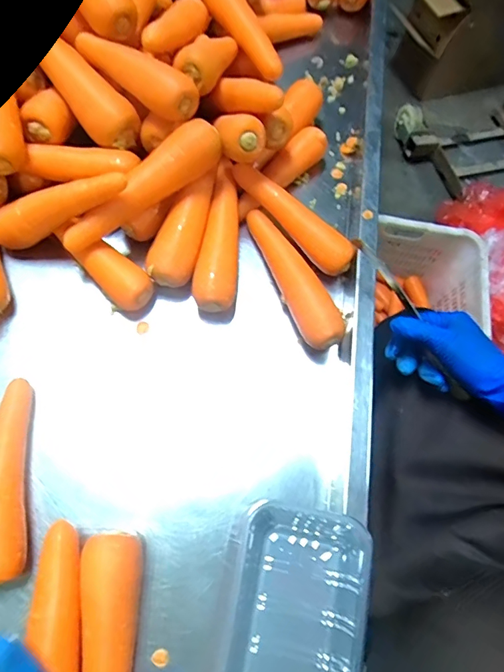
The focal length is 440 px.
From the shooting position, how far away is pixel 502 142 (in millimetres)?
1628

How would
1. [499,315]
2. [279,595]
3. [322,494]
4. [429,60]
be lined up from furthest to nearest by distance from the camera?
1. [429,60]
2. [499,315]
3. [322,494]
4. [279,595]

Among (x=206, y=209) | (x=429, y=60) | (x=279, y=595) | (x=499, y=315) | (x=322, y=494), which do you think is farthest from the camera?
(x=429, y=60)

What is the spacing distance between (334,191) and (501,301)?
0.895 m

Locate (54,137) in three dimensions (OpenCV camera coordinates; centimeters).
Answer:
(-21.2, -21.3, 47.6)

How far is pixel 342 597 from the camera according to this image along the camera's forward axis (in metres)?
0.322

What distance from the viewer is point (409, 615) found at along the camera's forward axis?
385 millimetres

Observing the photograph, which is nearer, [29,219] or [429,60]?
[29,219]

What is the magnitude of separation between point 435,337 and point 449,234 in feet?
2.777

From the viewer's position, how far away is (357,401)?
1.424 ft

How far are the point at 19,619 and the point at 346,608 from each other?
0.277 metres

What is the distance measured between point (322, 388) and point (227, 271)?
0.172 metres

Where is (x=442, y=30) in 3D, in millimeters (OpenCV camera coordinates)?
(613, -983, 1429)

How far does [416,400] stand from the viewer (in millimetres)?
479

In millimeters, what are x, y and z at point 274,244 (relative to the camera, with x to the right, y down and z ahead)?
(25, -103, 498)

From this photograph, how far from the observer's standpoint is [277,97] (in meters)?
0.448

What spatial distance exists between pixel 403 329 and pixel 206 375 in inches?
8.66

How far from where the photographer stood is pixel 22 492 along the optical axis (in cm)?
40.0

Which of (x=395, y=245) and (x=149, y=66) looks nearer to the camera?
(x=149, y=66)

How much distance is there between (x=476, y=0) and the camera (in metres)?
1.339

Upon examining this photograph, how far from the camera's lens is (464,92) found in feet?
5.512

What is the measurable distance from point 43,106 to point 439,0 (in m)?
1.533
